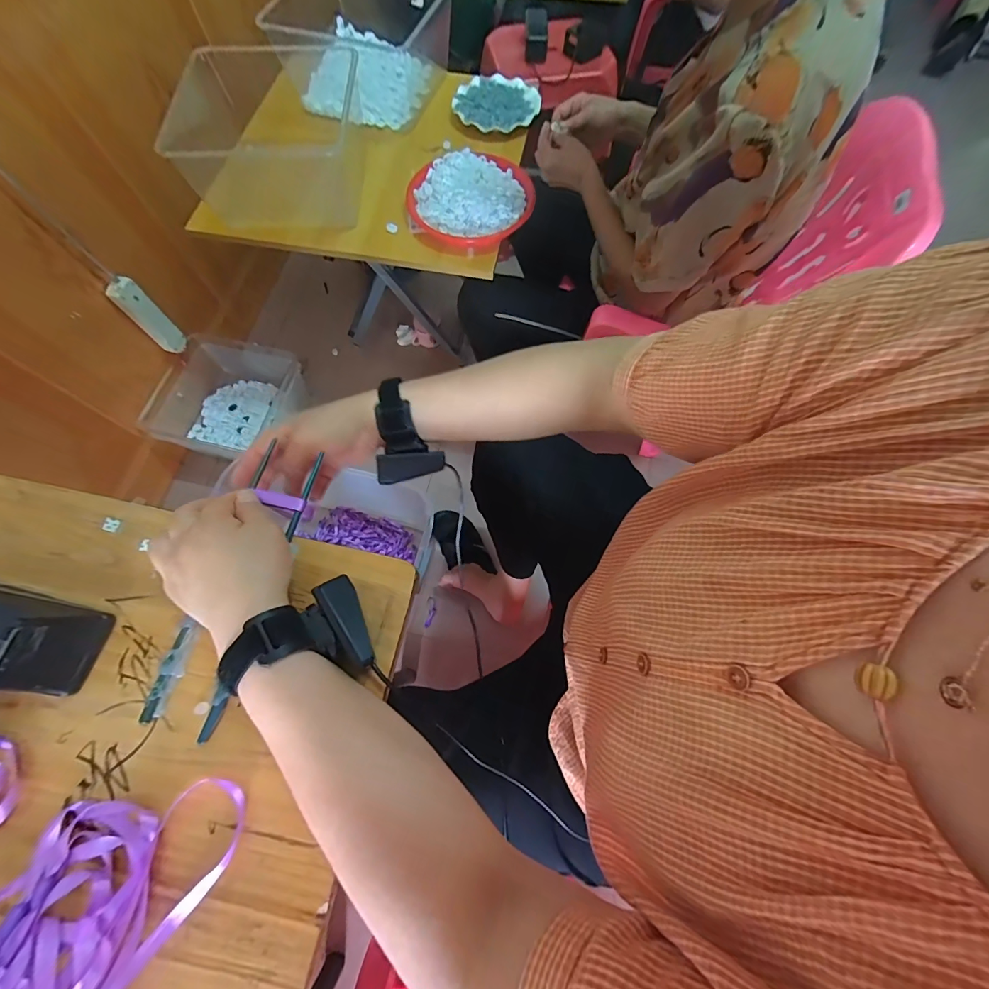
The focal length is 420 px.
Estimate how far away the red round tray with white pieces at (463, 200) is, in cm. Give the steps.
Edge pixels: (406, 199), (535, 199)
Physical size ≈ 24.6 cm
Size in pixels = 535 - 406 = 129 px
Distance from the camera = focal length · physical size / size in pixels = 420 · 24.6 / 129 = 80.1 cm
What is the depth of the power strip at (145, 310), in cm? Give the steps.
Edge pixels: (110, 280), (184, 351)
Physical size ≈ 23.7 cm
Size in pixels = √((184 - 110)² + (351 - 280)²) = 103 px
Distance from the camera = focal length · physical size / size in pixels = 420 · 23.7 / 103 = 96.6 cm
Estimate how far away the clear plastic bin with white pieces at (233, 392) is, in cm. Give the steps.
Edge pixels: (149, 400), (307, 399)
Physical size ≈ 42.2 cm
Size in pixels = √((307 - 149)² + (400 - 399)²) = 158 px
Distance from the camera = focal length · physical size / size in pixels = 420 · 42.2 / 158 = 112.2 cm
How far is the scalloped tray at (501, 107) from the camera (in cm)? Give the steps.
Edge pixels: (451, 103), (540, 106)
Physical size ≈ 19.7 cm
Size in pixels = √((540 - 451)² + (106 - 103)²) = 89 px
Distance from the camera = focal length · physical size / size in pixels = 420 · 19.7 / 89 = 93.0 cm
